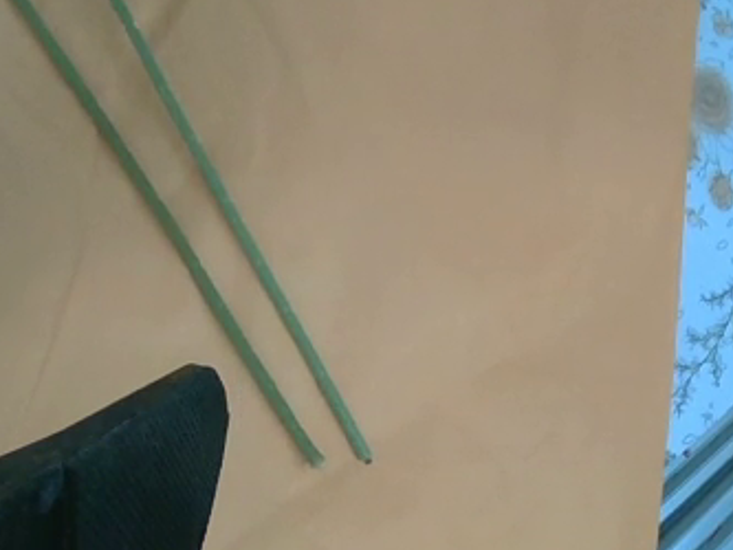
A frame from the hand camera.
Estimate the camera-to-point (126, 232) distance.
34.1 cm
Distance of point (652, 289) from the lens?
43.1 cm
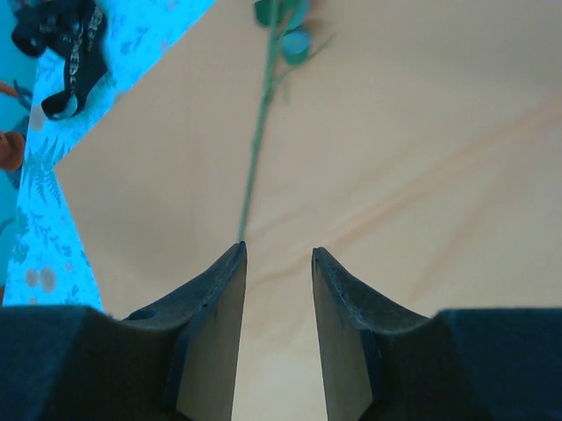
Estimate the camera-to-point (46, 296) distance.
50.3 cm
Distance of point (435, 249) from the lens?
28.0 cm
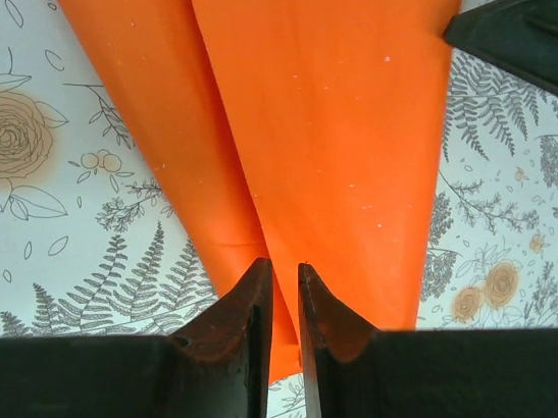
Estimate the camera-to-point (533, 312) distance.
35.7 cm
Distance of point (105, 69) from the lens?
19.3 cm
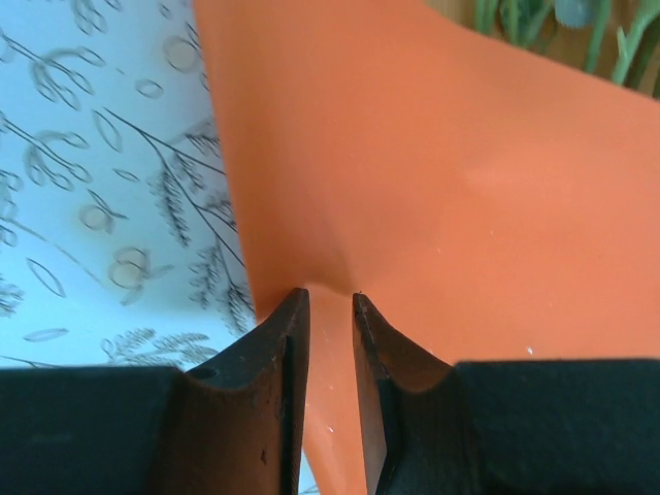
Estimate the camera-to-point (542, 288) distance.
19.2 cm
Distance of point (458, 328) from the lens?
18.3 cm
